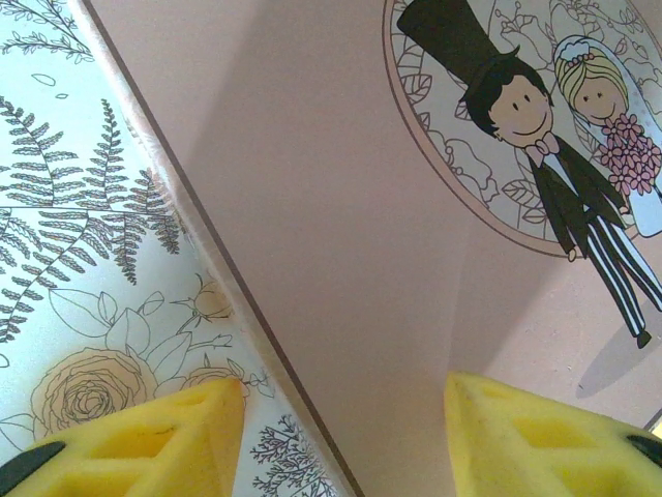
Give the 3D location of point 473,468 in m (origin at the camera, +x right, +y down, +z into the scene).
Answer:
(0.026, 0.041, 0.074)

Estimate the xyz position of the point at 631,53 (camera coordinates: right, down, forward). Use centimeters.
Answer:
(10.0, -6.6, 13.5)

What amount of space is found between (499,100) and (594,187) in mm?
39

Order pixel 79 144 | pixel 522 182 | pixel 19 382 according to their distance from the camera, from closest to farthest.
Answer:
pixel 522 182 → pixel 19 382 → pixel 79 144

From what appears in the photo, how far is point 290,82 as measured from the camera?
3.82 inches

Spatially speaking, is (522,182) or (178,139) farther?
(522,182)

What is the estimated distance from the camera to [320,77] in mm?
99

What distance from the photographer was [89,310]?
0.151 meters

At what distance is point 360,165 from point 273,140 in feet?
0.070

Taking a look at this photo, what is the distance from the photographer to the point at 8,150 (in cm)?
15.4

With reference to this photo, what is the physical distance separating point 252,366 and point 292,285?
0.089m

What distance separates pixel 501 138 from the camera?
11.1cm

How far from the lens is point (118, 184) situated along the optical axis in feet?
0.534

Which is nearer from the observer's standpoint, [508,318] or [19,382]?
[508,318]

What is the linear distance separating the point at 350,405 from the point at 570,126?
103 millimetres

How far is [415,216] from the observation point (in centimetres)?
9.9

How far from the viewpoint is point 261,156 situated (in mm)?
91
